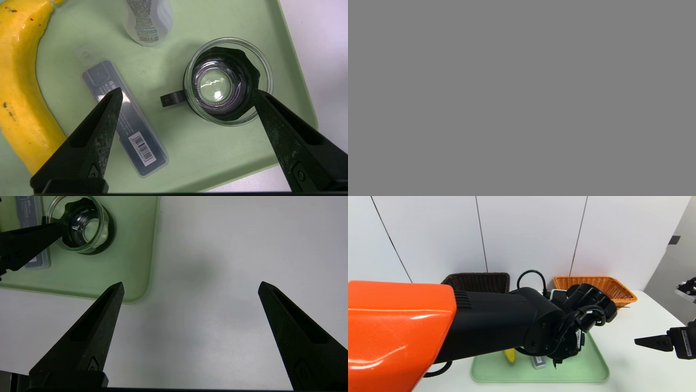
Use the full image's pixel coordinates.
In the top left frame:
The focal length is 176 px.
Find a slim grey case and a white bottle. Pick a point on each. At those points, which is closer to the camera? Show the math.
Slim grey case: pixel (125, 119), depth ~ 17.6 cm
White bottle: pixel (148, 21), depth ~ 13.5 cm
Depths: 13.5 < 17.6
Closer: white bottle
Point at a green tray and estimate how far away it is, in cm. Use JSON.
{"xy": [190, 152], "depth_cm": 19.4}
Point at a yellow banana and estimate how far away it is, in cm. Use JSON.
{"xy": [19, 81], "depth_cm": 15.7}
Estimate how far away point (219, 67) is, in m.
0.188
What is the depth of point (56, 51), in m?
0.188
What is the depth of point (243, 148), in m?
0.197
